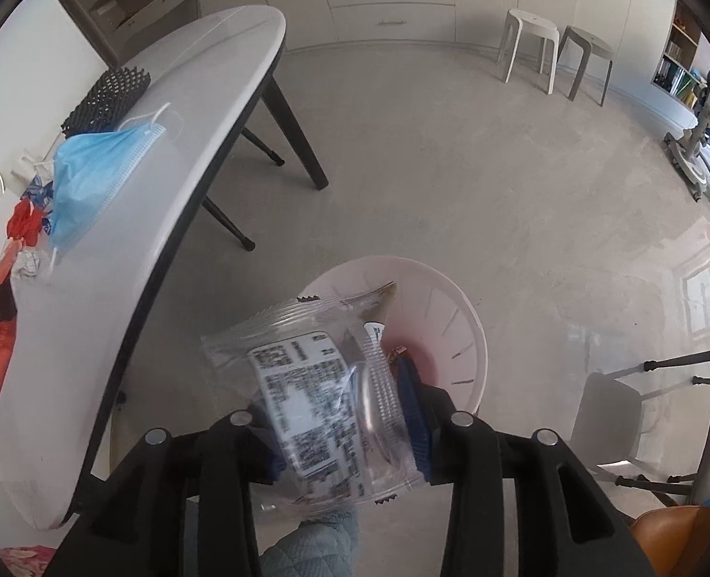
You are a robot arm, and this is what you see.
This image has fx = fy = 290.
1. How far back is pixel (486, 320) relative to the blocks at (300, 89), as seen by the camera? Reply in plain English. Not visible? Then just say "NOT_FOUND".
NOT_FOUND
